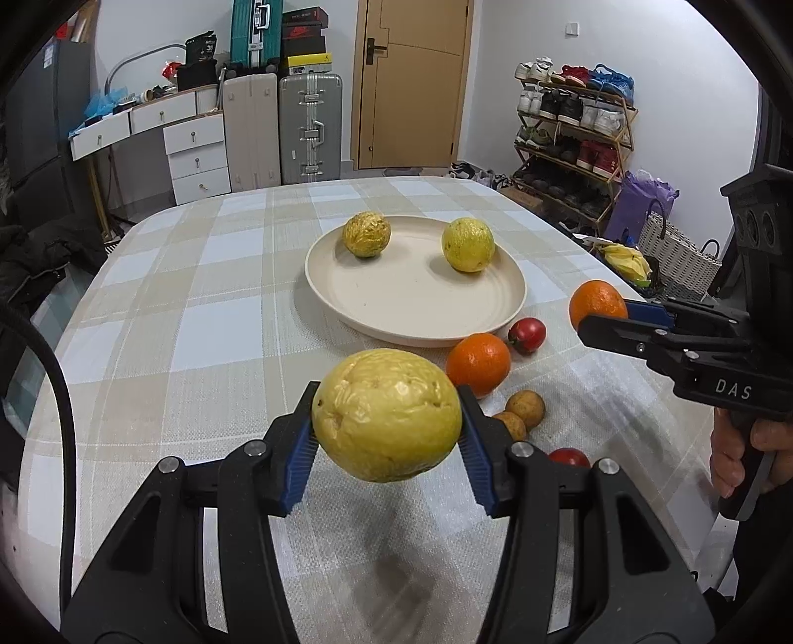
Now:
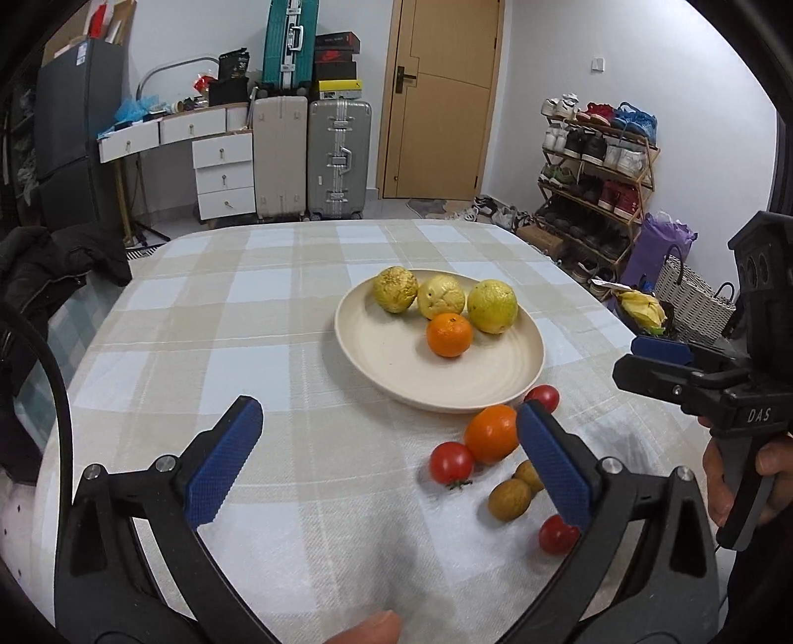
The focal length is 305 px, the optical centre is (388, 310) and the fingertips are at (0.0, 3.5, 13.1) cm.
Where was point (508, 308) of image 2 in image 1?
[484, 244]
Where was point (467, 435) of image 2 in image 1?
[449, 364]
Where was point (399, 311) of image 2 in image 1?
[371, 255]
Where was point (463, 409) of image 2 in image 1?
[443, 340]
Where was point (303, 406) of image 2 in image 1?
[275, 352]
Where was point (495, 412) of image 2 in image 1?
[476, 339]
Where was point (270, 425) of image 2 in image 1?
[242, 374]
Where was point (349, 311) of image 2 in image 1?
[320, 258]
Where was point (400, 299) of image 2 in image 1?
[371, 241]
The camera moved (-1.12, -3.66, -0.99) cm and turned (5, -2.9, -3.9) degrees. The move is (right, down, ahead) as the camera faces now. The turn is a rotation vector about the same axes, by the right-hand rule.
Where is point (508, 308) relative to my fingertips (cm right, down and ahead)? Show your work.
In image 1: (484, 244)
Lens distortion: too large to triangulate
Depth by eye ~ 34.3 cm
Right of the camera ~ 14.3 cm
Down from the camera ~ -0.2 cm
Offset = (right, down, depth) - fingertips = (14.3, -0.2, 34.3) - (0.0, 3.5, 13.1) = (14.3, -3.7, 21.2) cm
Would the fingertips close on that exact spot? no
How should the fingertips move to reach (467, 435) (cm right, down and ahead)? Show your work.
In image 1: (449, 364)
Lens distortion: too large to triangulate
Depth by eye ~ 22.8 cm
Right of the camera ~ 6.4 cm
Down from the camera ~ 10.2 cm
Offset = (right, down, depth) - fingertips = (6.4, 10.2, 22.8) - (0.0, 3.5, 13.1) = (6.4, 6.7, 9.7) cm
Would the fingertips close on that exact spot? no
